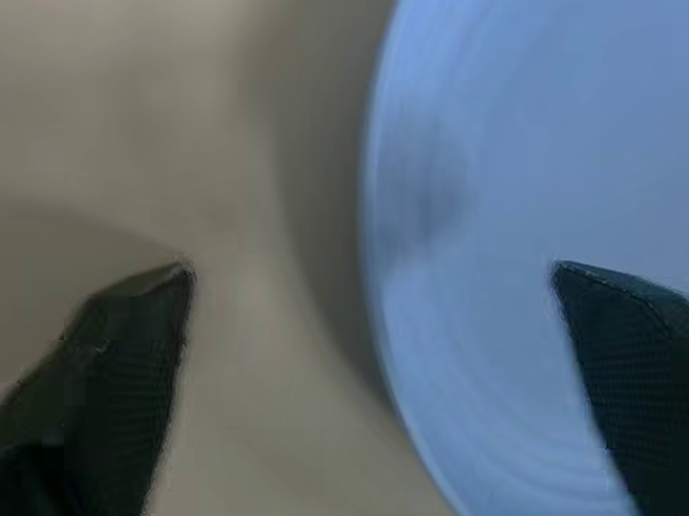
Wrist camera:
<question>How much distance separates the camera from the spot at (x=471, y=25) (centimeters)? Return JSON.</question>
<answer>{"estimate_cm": 10.7}</answer>
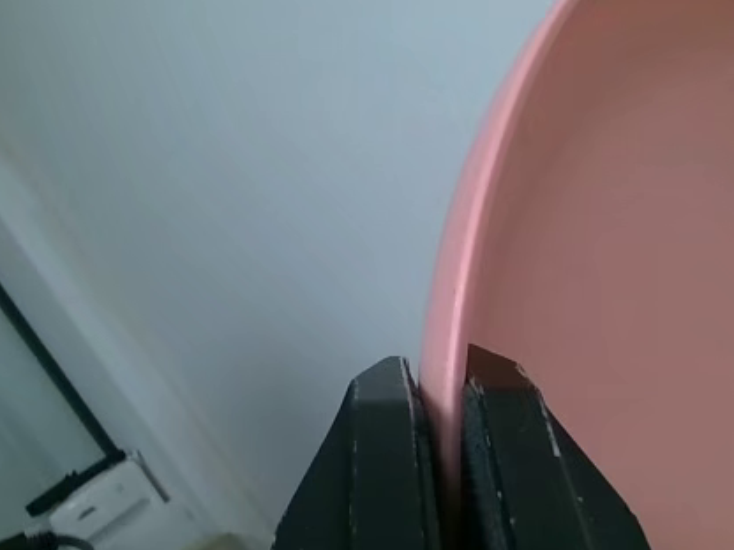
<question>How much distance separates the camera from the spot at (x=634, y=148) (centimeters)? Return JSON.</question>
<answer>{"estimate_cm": 13.6}</answer>
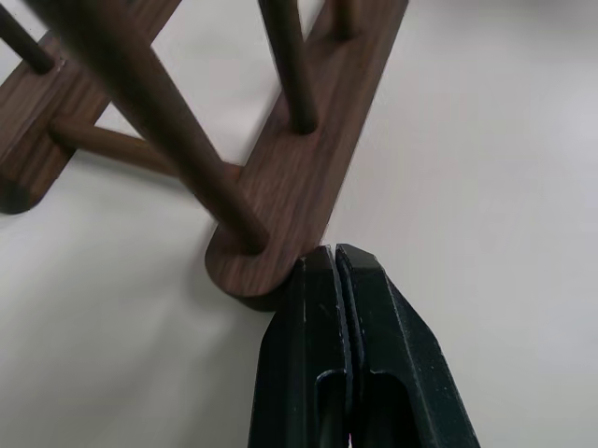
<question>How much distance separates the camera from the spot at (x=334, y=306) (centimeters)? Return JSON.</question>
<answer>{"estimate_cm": 6.7}</answer>
